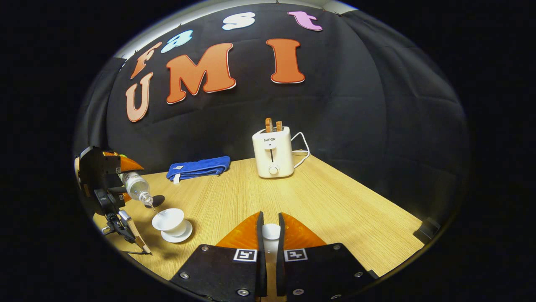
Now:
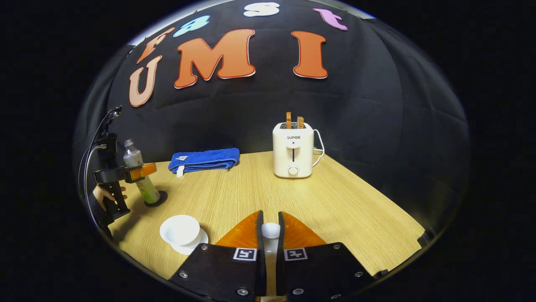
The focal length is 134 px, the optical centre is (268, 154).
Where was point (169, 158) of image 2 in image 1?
[167, 169]
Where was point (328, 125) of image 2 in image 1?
[311, 127]
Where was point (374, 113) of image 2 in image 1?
[356, 110]
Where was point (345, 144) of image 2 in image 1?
[331, 144]
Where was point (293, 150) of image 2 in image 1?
[270, 151]
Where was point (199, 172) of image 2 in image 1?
[193, 178]
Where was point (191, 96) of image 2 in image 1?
[182, 110]
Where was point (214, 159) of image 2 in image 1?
[205, 166]
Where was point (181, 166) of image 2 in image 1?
[178, 174]
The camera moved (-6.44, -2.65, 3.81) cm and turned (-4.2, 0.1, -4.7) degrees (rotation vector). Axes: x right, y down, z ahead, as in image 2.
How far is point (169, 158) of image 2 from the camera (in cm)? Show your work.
In image 1: (167, 169)
Lens distortion: too large to triangulate
Depth ~ 65.4 cm
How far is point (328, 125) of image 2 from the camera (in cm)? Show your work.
In image 1: (311, 127)
Lens distortion: too large to triangulate
Depth ~ 64.2 cm
